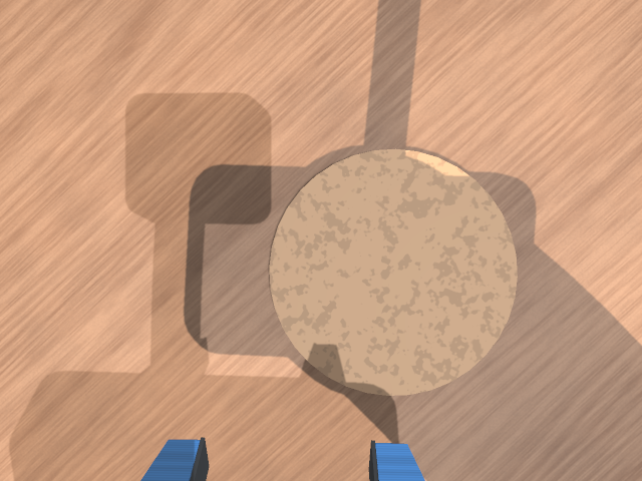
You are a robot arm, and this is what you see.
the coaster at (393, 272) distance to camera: 194 millimeters.
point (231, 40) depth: 202 millimeters.
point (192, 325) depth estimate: 202 millimeters.
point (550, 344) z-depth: 195 millimeters.
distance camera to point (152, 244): 203 millimeters.
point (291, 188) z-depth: 201 millimeters.
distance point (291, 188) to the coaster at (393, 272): 49 millimeters.
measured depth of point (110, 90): 204 millimeters.
